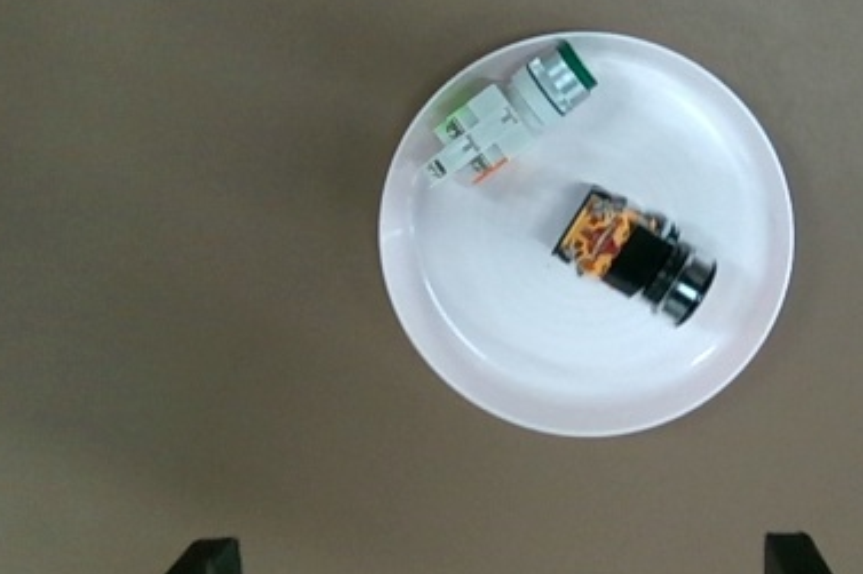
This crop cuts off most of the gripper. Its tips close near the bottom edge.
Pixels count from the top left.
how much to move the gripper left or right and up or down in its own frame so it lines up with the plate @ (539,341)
Right 3 millimetres / down 23 millimetres.
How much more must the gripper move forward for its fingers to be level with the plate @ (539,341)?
256 millimetres.
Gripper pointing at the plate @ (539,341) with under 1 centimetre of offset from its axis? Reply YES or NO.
NO.
